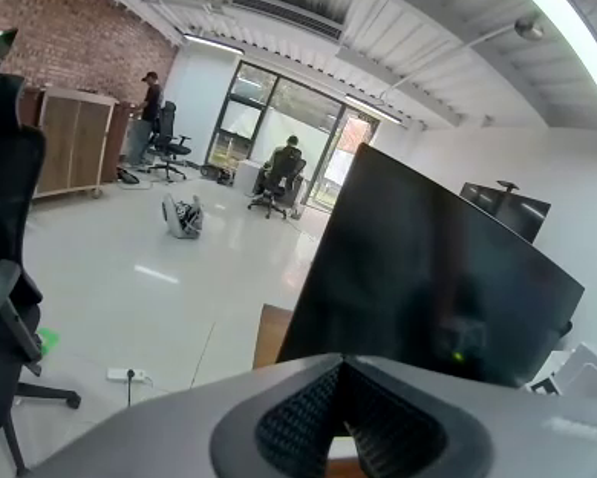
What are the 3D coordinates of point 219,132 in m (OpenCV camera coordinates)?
(-1.763, -2.319, 4.821)

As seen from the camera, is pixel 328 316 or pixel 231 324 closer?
pixel 328 316

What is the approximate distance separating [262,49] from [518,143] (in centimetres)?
471.0

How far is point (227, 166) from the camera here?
16.464 feet

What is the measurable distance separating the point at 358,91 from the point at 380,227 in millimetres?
5196

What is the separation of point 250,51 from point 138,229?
4.152 metres

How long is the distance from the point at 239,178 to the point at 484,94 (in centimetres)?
416.7

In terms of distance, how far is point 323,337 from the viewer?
225mm

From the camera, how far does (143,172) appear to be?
3.416 m

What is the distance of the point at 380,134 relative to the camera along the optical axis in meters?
4.620

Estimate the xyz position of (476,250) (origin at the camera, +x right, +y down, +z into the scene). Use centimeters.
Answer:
(21.9, 1.3, 23.6)

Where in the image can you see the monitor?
(430, 278)

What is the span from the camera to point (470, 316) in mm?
258

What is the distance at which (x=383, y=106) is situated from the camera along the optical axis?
14.113 feet

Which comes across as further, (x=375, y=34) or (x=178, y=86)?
(x=178, y=86)

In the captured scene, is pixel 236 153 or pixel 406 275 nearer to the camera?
pixel 406 275

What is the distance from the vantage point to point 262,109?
184.38 inches

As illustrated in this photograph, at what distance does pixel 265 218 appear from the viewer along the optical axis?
11.476 ft
